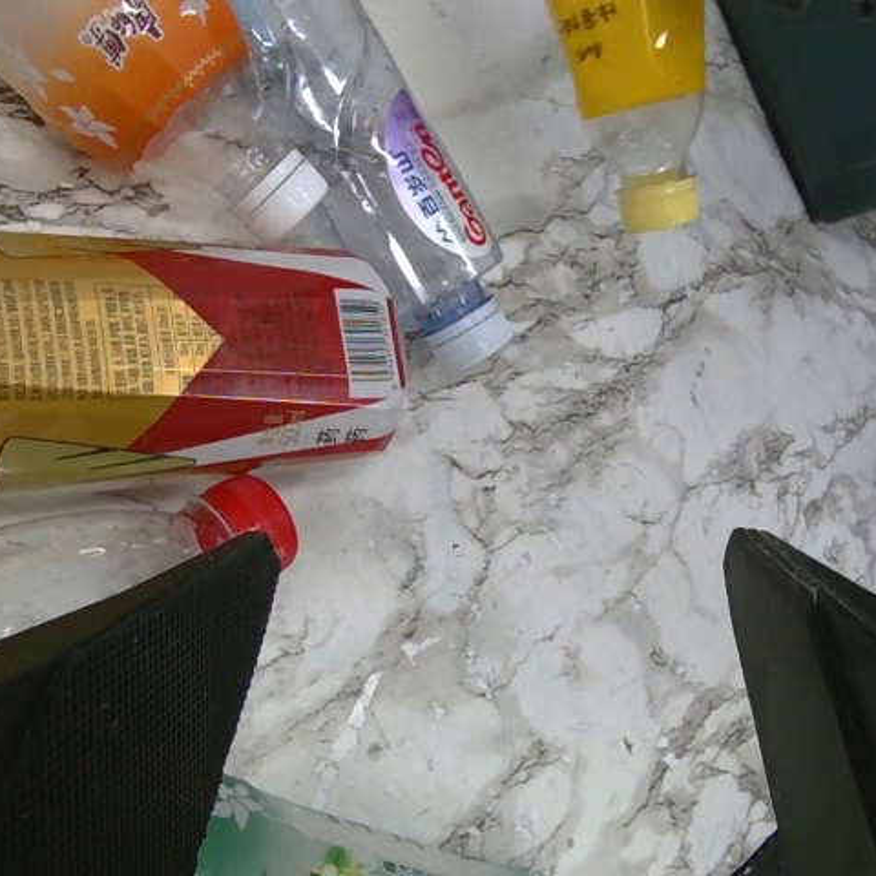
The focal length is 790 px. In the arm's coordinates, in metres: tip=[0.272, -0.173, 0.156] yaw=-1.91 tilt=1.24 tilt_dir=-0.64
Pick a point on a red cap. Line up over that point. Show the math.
Red cap: at (241, 506)
Spot straight below the gripper: (208, 590)
Error right in the image ≈ -0.010 m (measured parallel to the ground, though from here the point appears right of the landing spot)
Error up in the image ≈ 0.021 m
Image right, in the arm's axes = (cos(yaw), sin(yaw)) = (cos(-1.91), sin(-1.91)) = (-0.333, -0.943)
Image up, in the arm's axes = (-sin(yaw), cos(yaw)) = (0.943, -0.333)
Move = error right × image right + error up × image up = -0.010 × (-0.333, -0.943) + 0.021 × (0.943, -0.333) = (0.023, 0.002) m
New position = tip + move = (0.272, -0.173) + (0.023, 0.002) = (0.295, -0.171) m
Distance to move = √(0.023² + 0.002²) = 0.023 m
Already lined up (within 0.02 m)? 0.023 ≥ 0.02, so no
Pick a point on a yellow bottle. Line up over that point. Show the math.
Yellow bottle: at (634, 41)
Spot straight below the gripper: (208, 590)
Error right in the image ≈ 0.083 m
Error up in the image ≈ 0.184 m
Image right, in the arm's axes = (cos(yaw), sin(yaw)) = (cos(-1.91), sin(-1.91)) = (-0.333, -0.943)
Image up, in the arm's axes = (-sin(yaw), cos(yaw)) = (0.943, -0.333)
Move = error right × image right + error up × image up = 0.083 × (-0.333, -0.943) + 0.184 × (0.943, -0.333) = (0.146, -0.140) m
New position = tip + move = (0.272, -0.173) + (0.146, -0.140) = (0.418, -0.313) m
Distance to move = √(0.146² + (-0.140)²) = 0.202 m
Already lined up (within 0.02 m)? 0.202 ≥ 0.02, so no
